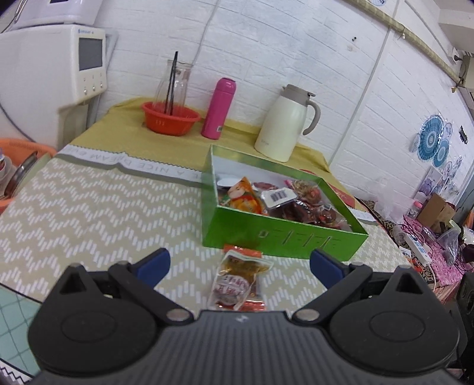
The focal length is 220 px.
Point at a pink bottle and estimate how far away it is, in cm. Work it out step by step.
Pixel: (224, 91)
Endpoints: (209, 105), (228, 111)
Size in the image = √((228 - 209)² + (111 - 105)²) = 20 px
Real size ≈ 5.9 cm
Depth = focal length × real size / size in the image = 220 × 5.9 / 20 = 64.9 cm
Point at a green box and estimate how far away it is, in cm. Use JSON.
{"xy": [278, 237], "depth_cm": 29.4}
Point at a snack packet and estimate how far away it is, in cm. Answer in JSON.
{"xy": [236, 276], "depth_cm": 22.2}
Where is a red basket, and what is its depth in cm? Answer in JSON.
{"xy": [178, 125], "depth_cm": 54.9}
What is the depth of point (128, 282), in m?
0.07
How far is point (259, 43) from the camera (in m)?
0.60
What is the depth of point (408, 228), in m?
0.96
